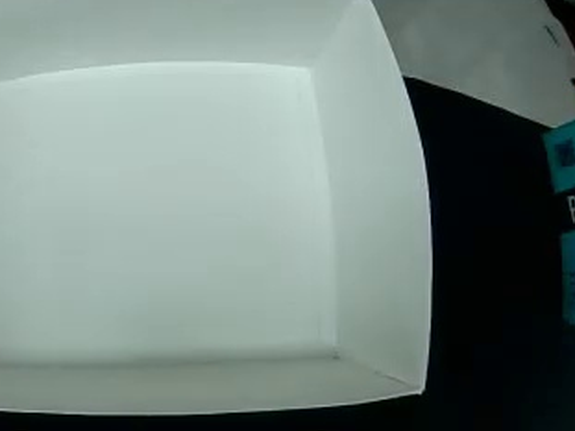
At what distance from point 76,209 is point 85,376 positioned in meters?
0.151

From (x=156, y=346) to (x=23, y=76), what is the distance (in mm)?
310

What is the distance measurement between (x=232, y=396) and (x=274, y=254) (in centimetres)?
16.1

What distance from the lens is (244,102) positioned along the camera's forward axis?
38.2 centimetres

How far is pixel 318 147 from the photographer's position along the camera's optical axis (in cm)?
39.4

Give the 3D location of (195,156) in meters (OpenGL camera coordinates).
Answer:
(-0.084, 0.056, -0.356)

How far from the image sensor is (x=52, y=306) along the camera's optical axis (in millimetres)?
291

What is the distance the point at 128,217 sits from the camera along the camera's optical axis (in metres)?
0.327

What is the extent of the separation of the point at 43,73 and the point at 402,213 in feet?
1.178

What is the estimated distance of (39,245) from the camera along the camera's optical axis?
29.8cm

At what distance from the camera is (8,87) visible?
318 mm

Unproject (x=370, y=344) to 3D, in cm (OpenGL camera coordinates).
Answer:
(7.2, -10.0, -30.3)

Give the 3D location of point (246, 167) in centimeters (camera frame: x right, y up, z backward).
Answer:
(-3.7, 4.5, -36.8)

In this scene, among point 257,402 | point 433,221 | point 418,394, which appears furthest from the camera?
point 433,221

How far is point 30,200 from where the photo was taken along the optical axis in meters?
0.304

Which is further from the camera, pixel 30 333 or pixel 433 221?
pixel 433 221

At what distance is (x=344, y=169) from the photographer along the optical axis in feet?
1.170

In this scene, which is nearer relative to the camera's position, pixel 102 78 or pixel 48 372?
pixel 48 372

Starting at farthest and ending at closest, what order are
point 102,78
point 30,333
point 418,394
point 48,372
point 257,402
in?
point 418,394, point 102,78, point 30,333, point 48,372, point 257,402

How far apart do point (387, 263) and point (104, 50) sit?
315 millimetres

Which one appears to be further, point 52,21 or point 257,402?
point 52,21

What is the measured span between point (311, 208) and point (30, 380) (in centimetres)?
29.1

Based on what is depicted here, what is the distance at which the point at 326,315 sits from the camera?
0.363m
